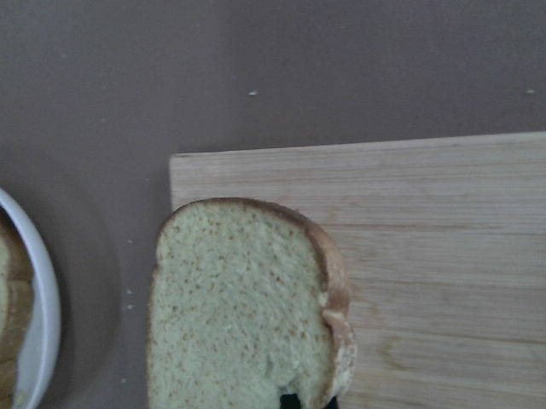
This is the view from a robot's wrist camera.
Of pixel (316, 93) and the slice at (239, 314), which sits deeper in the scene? Probably pixel (316, 93).
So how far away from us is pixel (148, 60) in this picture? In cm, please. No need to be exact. It's about 24 centimetres away.
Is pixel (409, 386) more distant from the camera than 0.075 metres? yes
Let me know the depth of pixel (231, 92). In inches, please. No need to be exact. 9 inches or so.
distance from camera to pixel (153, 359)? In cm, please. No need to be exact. That's 18 centimetres.
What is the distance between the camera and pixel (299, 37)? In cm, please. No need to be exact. 21 centimetres or so.
